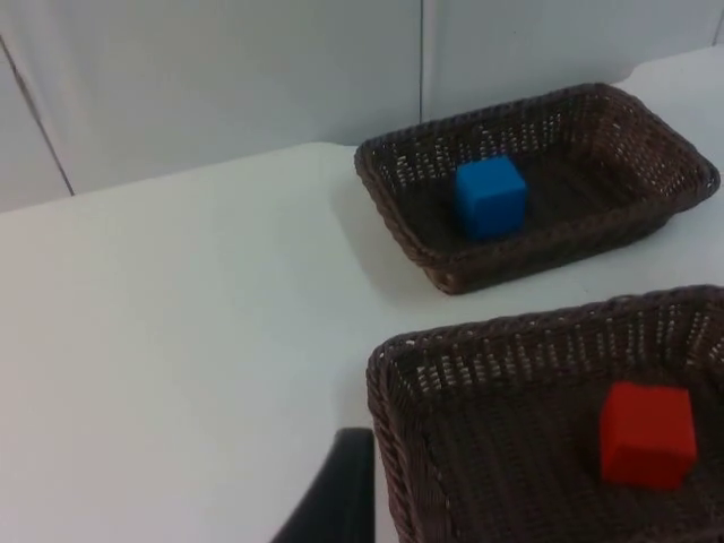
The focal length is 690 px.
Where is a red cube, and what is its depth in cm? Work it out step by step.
Pixel: (645, 434)
Opposite edges: (642, 486), (654, 386)
Apparent span = sqrt((654 - 642)**2 + (486 - 386)**2) = 101 px
Real span ~ 6.7 cm
Depth = focal length * real span / apparent span = 690 * 6.7 / 101 = 45.8 cm
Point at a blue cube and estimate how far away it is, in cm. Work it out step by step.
Pixel: (489, 196)
Opposite edges: (456, 204), (527, 192)
Apparent span = sqrt((527 - 456)**2 + (204 - 192)**2) = 72 px
Real span ~ 6.4 cm
Depth = focal length * real span / apparent span = 690 * 6.4 / 72 = 61.3 cm
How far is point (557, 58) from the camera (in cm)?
82.3
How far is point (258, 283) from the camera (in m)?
0.64
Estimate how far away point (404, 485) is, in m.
0.43
